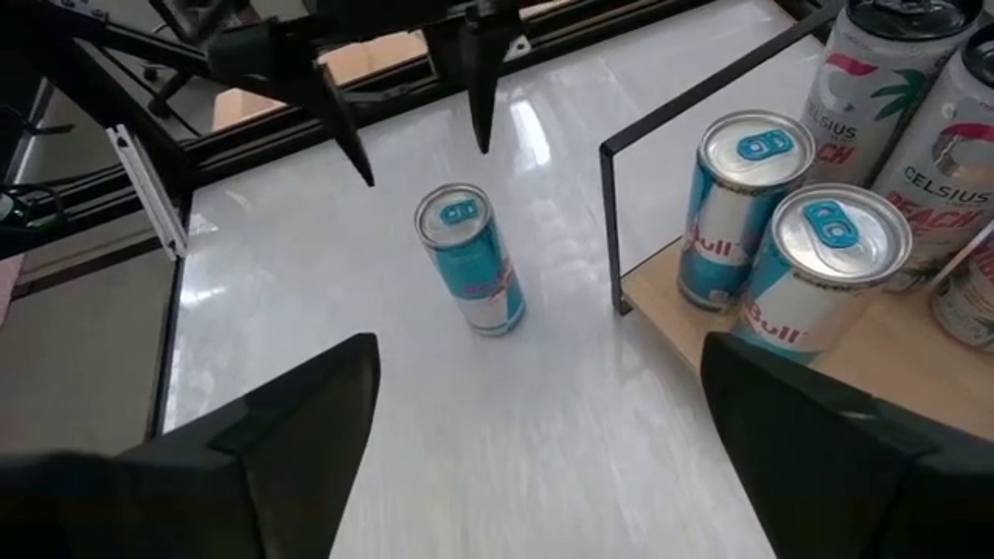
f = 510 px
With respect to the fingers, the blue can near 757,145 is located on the right.
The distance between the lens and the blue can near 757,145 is 24.5 centimeters.
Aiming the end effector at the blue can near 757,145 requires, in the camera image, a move up.
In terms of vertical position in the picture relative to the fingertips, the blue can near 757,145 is further up.
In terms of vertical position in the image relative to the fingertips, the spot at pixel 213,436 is further down.
